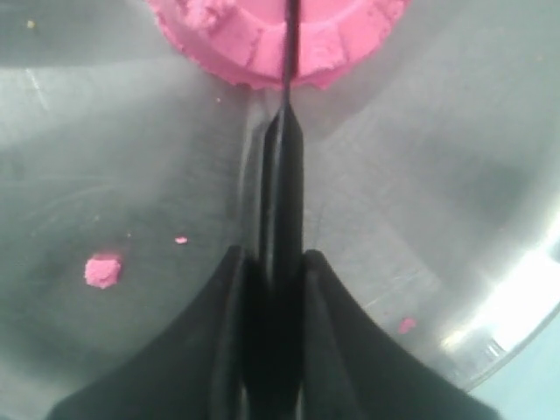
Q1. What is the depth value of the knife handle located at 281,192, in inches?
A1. Its depth is about 4.2 inches.

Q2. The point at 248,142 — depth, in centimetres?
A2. The depth is 13.0 centimetres.

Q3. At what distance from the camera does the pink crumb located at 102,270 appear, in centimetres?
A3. Somewhere near 12.8 centimetres.

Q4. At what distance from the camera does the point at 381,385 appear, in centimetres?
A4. Around 6.9 centimetres.

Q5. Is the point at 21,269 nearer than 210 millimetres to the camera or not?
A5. yes

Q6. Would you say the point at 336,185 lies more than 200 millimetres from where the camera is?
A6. no

